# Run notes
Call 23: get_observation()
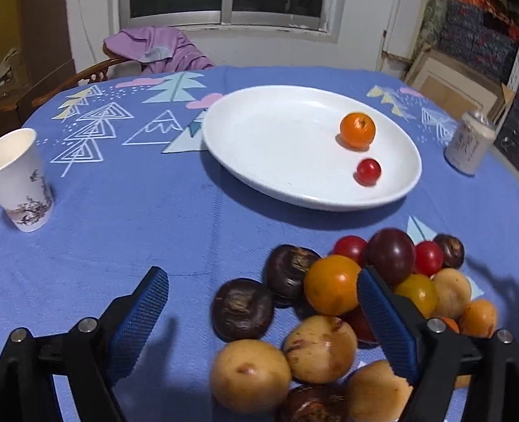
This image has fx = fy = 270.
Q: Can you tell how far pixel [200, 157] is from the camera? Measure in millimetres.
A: roughly 296 millimeters
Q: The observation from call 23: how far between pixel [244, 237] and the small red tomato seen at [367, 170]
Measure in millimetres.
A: roughly 143 millimeters
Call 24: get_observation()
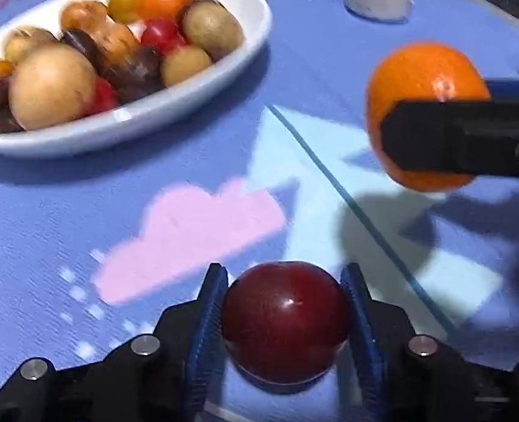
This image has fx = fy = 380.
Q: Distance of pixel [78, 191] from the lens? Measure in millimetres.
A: roughly 186 millimeters
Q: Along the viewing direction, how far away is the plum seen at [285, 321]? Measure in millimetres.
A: roughly 105 millimeters
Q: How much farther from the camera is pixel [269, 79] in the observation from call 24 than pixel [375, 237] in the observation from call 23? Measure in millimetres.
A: 76 millimeters
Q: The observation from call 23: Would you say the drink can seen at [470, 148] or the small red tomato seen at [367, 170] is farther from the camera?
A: the drink can
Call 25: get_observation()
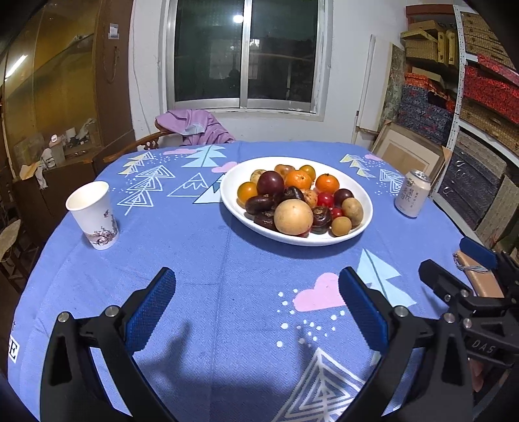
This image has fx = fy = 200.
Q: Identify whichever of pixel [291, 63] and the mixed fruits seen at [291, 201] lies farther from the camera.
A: pixel [291, 63]
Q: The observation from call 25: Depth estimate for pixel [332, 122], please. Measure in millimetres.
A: roughly 1338 millimeters
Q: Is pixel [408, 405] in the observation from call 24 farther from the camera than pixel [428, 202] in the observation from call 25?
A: no
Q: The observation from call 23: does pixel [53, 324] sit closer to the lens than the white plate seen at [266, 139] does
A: yes
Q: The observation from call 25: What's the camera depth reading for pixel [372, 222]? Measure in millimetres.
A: roughly 318 millimeters
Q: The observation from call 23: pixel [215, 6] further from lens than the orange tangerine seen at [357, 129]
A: yes
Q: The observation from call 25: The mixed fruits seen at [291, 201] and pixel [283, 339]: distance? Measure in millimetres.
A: roughly 152 millimeters
